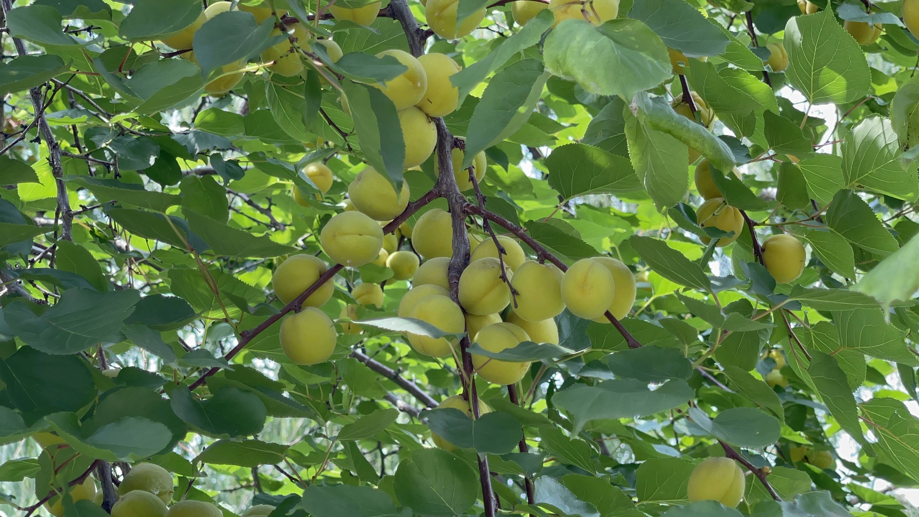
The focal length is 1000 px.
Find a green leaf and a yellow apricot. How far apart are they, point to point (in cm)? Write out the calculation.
Green leaf: at (620, 399), depth ≈ 50.5 cm
Yellow apricot: at (301, 280), depth ≈ 65.9 cm
Difference across the image ≈ 19.5 cm
Depth difference = 65.9 - 50.5 = 15.4 cm
Distance = sqrt(difference across the image^2 + depth difference^2) = sqrt(19.5^2 + 15.4^2) = 24.8 cm
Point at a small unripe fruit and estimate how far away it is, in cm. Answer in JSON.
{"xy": [377, 195], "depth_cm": 65.6}
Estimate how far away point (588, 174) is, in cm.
66.6
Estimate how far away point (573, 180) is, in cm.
67.2
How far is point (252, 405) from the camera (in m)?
0.588
